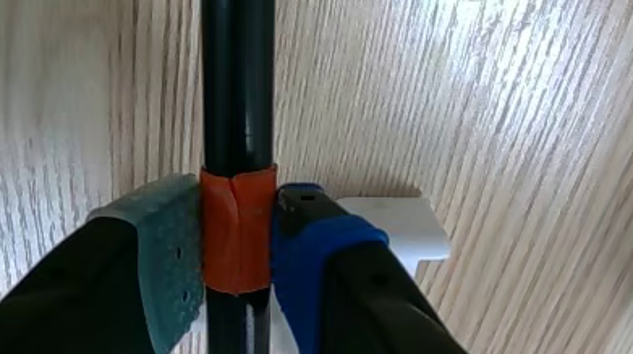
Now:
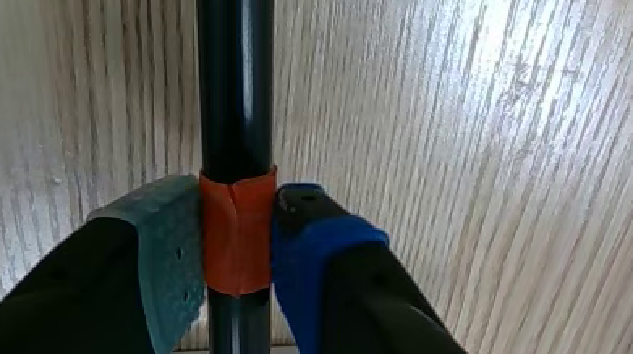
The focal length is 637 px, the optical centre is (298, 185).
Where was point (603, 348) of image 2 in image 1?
[584, 232]
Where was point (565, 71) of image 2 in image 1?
out of view
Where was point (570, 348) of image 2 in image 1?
[555, 230]
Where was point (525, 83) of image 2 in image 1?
out of view
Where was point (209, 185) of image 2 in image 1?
on the gripper
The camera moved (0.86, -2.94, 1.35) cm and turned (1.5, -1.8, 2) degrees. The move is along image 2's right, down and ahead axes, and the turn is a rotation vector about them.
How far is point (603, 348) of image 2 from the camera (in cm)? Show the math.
Same point in image 1: (584, 232)
Lens distortion: small
With the camera's turn undone = (584, 232) rotated by (-1.5, 1.8, -2) degrees = (611, 239)
Disparity in y = 239 - 348 = -109 px
Pixels from centre = 239 - 185 = 54 px
Depth = (focal length · move down - pixels from centre · move ahead) / disparity = (637 · (-2.94) - 54 · 1.35) / (-109) = (-1872.78 - 72.9) / (-109) = -1945.68 / (-109) = 17.9 cm
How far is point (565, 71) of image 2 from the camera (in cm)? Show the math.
Same point in image 1: out of view, so can't triangulate
Estimated depth ≈ 12.9 cm
